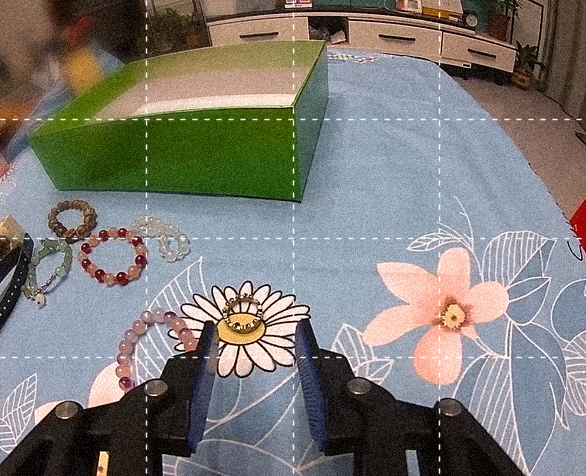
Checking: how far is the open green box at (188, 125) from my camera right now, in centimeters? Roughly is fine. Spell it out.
nineteen centimetres

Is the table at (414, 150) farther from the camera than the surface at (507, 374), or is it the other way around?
the table at (414, 150)

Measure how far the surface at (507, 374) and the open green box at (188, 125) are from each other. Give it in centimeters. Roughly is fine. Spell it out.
twenty-four centimetres

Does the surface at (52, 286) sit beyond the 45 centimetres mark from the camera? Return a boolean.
false

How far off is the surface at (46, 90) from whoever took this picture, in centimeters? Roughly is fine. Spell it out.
forty-two centimetres

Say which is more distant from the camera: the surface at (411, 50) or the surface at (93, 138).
the surface at (411, 50)

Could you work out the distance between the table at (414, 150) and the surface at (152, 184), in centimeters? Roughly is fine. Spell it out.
twenty-three centimetres

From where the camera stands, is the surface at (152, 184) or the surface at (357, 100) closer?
the surface at (152, 184)

